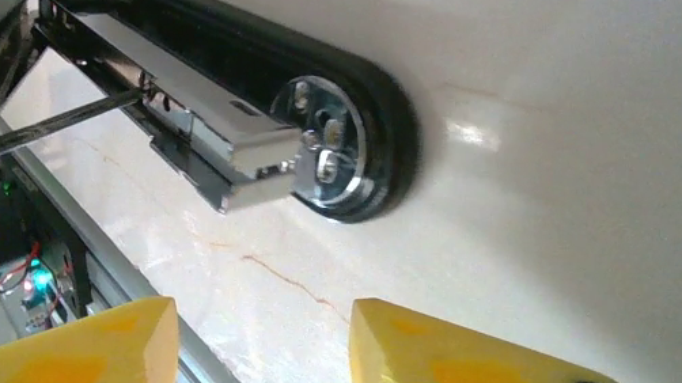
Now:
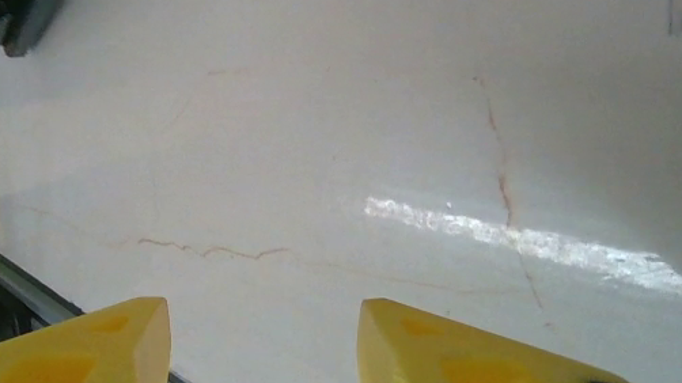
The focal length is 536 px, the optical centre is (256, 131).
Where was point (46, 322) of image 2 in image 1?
[103, 264]
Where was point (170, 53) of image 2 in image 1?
[365, 24]
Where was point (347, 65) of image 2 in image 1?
out of view
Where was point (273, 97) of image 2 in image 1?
[611, 182]
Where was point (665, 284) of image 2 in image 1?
out of view
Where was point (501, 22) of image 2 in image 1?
out of view
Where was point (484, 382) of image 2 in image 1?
on the gripper
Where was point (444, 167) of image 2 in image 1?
out of view
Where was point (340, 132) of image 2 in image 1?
out of view
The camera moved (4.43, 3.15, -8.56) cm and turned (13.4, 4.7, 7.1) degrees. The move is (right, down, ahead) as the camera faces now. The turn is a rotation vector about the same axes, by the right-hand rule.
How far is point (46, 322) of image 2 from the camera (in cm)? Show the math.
Match in image 1: (103, 264)
Lens distortion: small
Without the rotation = (103, 264) rotated by (-13.4, -4.7, -7.1) degrees = (65, 438)
Parallax in y = 438 − 322 = 116 px
Pixels from centre = 438 − 131 = 307 px
Depth = (focal length × move down − pixels from centre × move ahead) / parallax = (536 × 3.15 − 307 × (-8.56)) / 116 = (1688.4 − (-2627.92)) / 116 = 4316.32 / 116 = 37.2 cm
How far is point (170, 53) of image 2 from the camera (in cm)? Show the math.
Match in image 1: (365, 24)
Lens distortion: small
Without the rotation = (365, 24) rotated by (-13.4, -4.7, -7.1) degrees = (312, 142)
Parallax in x = 312 − 170 = 142 px
Pixels from centre = 312 − 256 = 56 px
Depth = (focal length × move right − pixels from centre × move ahead) / parallax = (536 × 4.43 − 56 × (-8.56)) / 142 = (2374.48 − (-479.36)) / 142 = 2853.84 / 142 = 20.1 cm
